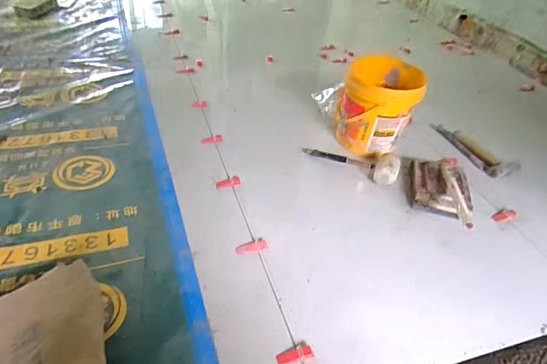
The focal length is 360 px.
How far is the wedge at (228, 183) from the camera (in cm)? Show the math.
Edges: (215, 187), (240, 179)
Real size ≈ 7.8 cm
Apparent size = sqrt((240 - 215)^2 + (187 - 179)^2) = 26 px
Distance = focal length * real size / apparent size = 360 * 7.8 / 26 = 108.0 cm
